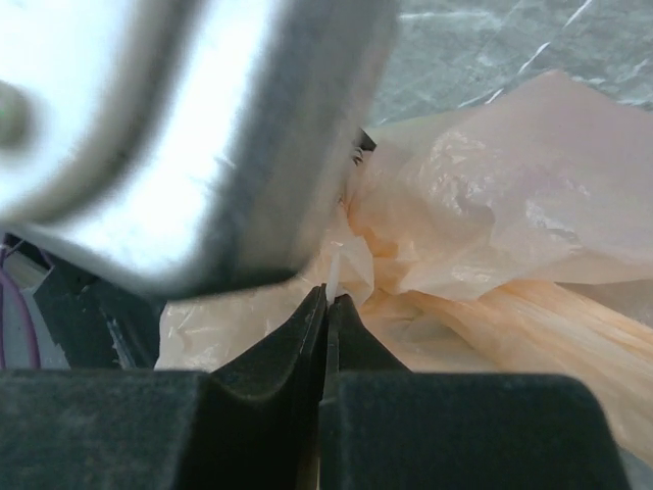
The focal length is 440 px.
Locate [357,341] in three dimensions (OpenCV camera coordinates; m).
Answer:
(0.007, 0.021, 0.096)

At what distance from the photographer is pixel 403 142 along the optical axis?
0.557 feet

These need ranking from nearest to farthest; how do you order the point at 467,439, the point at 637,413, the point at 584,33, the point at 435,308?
the point at 467,439 → the point at 637,413 → the point at 435,308 → the point at 584,33

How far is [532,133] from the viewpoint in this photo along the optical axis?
142 millimetres

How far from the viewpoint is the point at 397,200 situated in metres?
0.154

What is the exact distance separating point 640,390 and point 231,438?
12.4 centimetres

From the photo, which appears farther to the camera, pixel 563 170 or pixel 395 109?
pixel 395 109

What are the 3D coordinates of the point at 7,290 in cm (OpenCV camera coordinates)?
(-32.2, 4.6, 45.8)

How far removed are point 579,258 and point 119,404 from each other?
125 mm

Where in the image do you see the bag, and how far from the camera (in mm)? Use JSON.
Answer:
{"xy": [570, 204], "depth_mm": 127}

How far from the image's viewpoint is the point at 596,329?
126mm

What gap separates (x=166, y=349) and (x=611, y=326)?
14.7 cm

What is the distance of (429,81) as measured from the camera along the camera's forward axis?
30.9 cm

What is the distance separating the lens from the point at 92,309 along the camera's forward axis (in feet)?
1.320

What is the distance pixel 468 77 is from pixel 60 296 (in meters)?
0.403

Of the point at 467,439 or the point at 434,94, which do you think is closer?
the point at 467,439

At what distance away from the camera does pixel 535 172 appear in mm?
132

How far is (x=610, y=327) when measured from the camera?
0.408 feet
